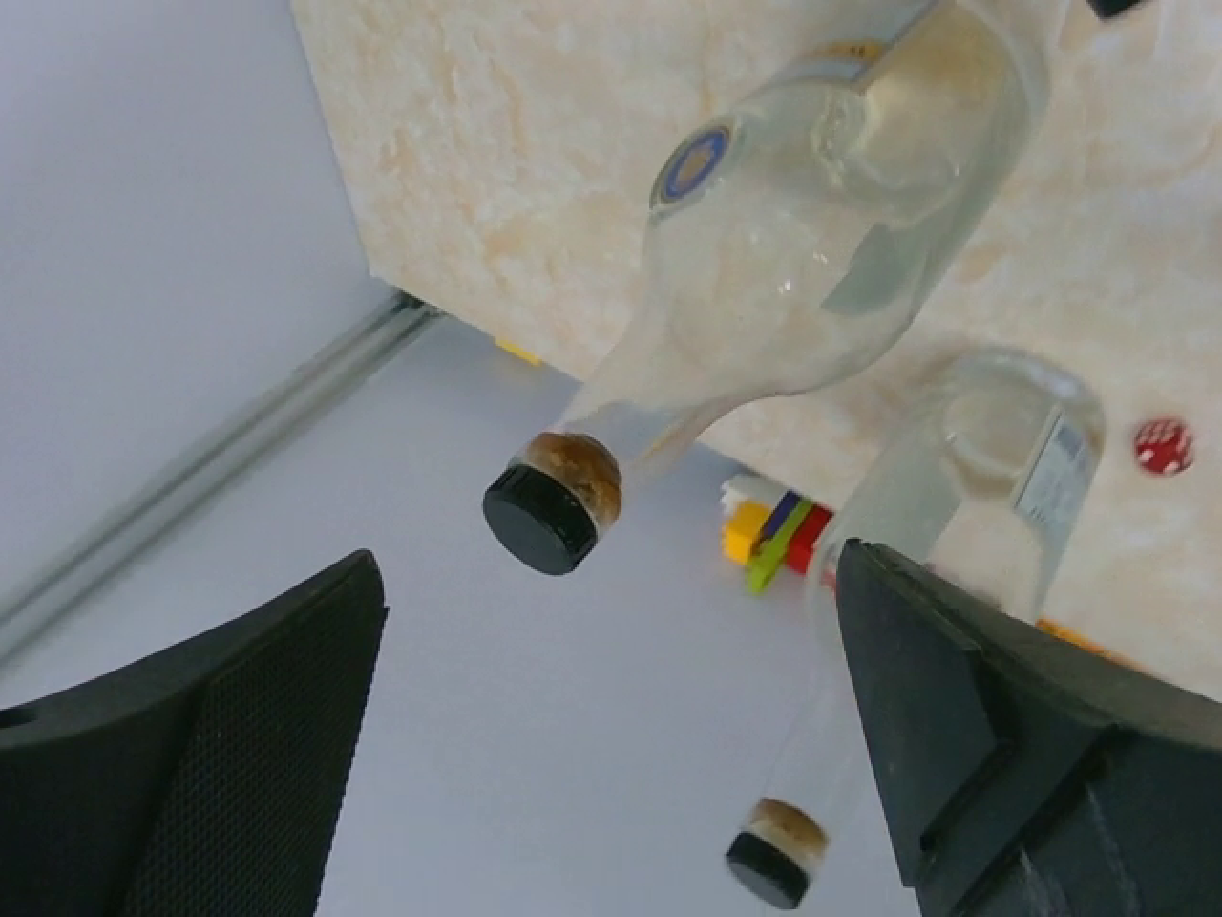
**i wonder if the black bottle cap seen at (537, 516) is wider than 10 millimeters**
yes

